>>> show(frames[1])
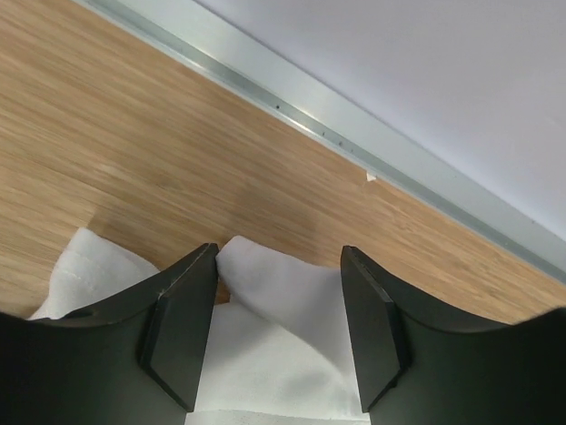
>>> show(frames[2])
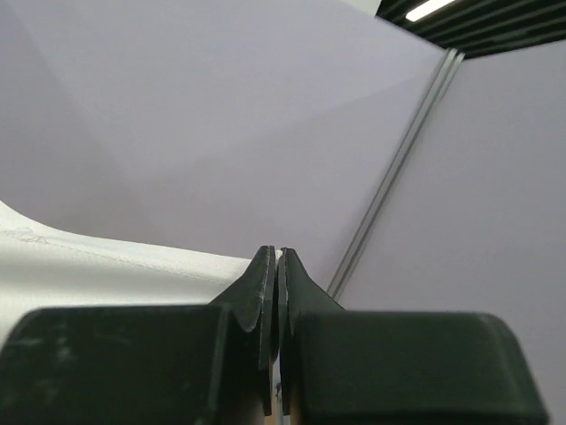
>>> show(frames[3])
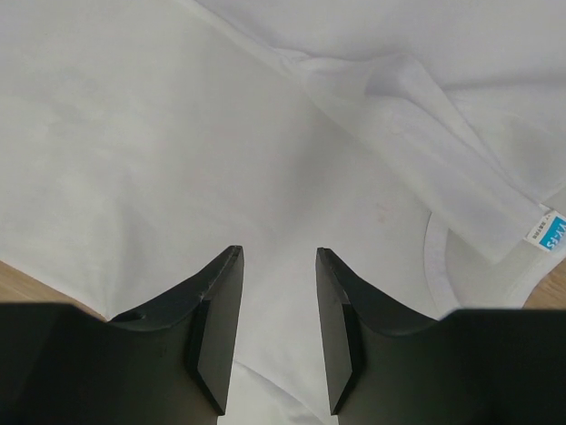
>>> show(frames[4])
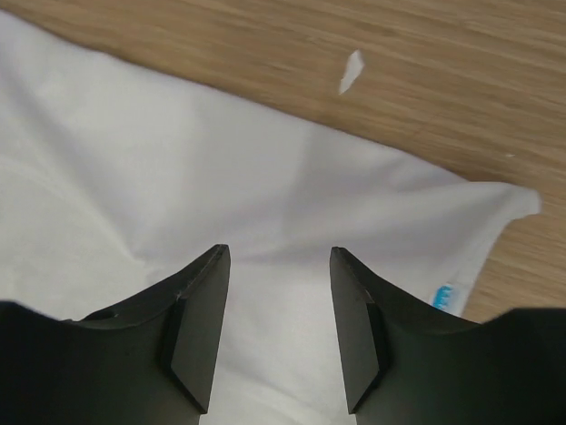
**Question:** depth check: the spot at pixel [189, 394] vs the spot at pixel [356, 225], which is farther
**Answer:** spot at pixel [356, 225]

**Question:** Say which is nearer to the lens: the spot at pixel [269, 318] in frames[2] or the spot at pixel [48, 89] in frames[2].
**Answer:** spot at pixel [269, 318] in frames[2]

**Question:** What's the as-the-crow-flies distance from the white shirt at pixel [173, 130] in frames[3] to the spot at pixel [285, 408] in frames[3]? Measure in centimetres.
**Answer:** 21.9

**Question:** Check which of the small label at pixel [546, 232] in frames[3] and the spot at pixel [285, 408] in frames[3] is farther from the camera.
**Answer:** spot at pixel [285, 408] in frames[3]

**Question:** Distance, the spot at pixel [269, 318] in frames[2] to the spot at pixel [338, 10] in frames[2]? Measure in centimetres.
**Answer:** 81.7

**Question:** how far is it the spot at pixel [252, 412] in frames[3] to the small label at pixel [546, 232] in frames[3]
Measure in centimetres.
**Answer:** 24.5

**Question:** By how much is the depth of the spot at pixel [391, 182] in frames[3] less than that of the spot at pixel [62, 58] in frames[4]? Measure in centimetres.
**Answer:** 3.4

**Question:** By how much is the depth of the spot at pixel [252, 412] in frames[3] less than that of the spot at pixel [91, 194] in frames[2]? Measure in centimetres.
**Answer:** 55.4

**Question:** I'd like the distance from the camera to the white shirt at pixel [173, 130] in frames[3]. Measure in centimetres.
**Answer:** 22.8

